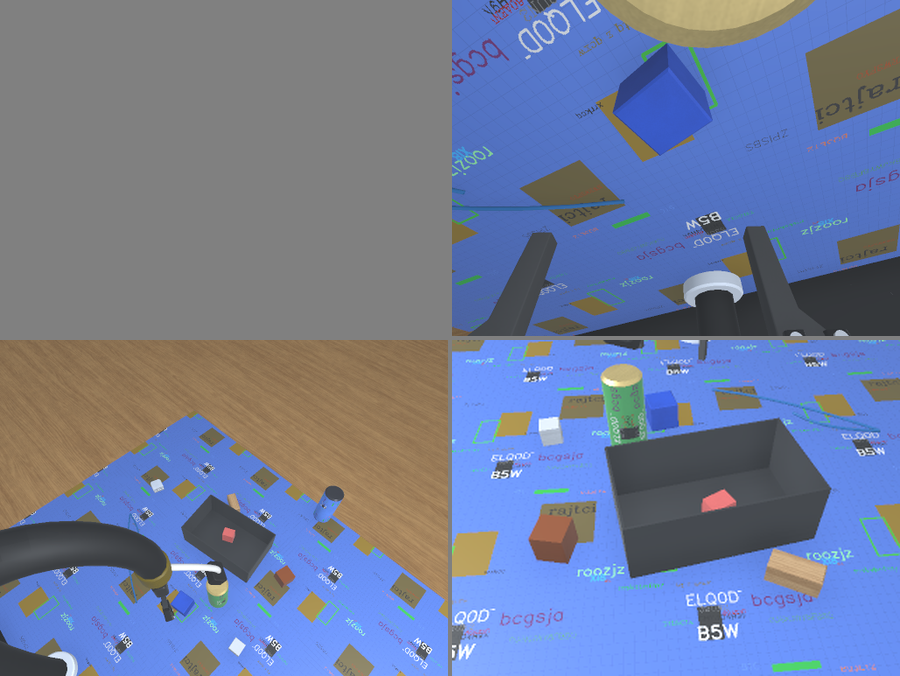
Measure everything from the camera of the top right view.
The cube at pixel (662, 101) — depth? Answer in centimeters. The camera is 15.2 centimeters from the cube at pixel (662, 101).
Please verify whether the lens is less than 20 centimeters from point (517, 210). nope
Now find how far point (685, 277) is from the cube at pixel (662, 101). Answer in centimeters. It comes to 31.5 centimeters.
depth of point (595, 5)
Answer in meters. Somewhere near 0.156 meters.
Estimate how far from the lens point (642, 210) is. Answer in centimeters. About 28.4 centimeters.
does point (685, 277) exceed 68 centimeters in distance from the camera nope
